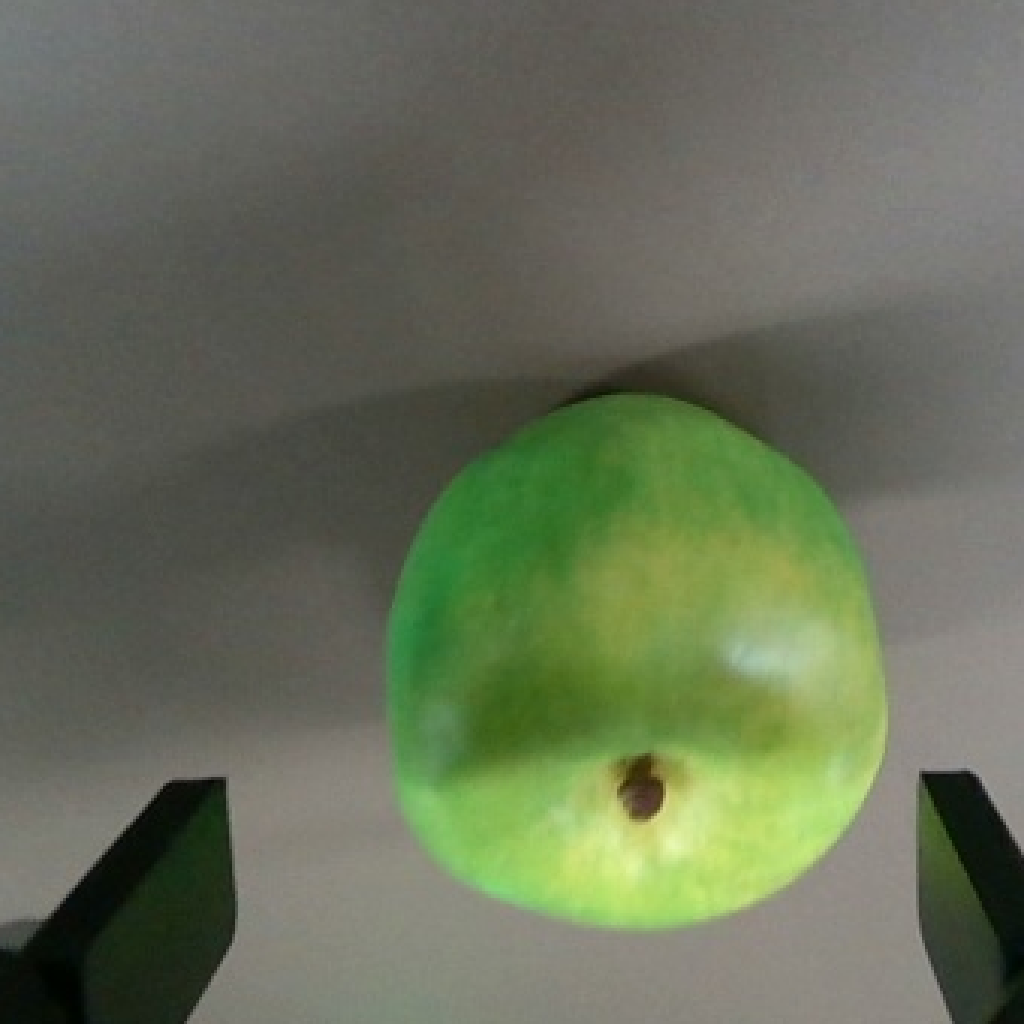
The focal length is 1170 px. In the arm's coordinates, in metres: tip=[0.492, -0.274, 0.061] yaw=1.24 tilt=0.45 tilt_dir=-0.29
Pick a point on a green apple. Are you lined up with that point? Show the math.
Green apple: pixel (636, 655)
Spot straight below the gripper: (575, 784)
Error right in the picture ≈ 0.009 m
Error up in the picture ≈ 0.020 m
Picture right, in the arm's axes = (cos(yaw), sin(yaw)) = (cos(1.24), sin(1.24)) = (0.325, 0.946)
Picture up, in the arm's axes = (-sin(yaw), cos(yaw)) = (-0.946, 0.325)
Move = error right × picture right + error up × picture up = 0.009 × (0.325, 0.946) + 0.020 × (-0.946, 0.325) = (-0.016, 0.015) m
Target = tip + move = (0.492, -0.274) + (-0.016, 0.015) = (0.476, -0.259) m
Distance to move = √((-0.016)² + 0.015²) = 0.022 m
Lined up (within 0.02 m)? 0.022 ≥ 0.02, so no
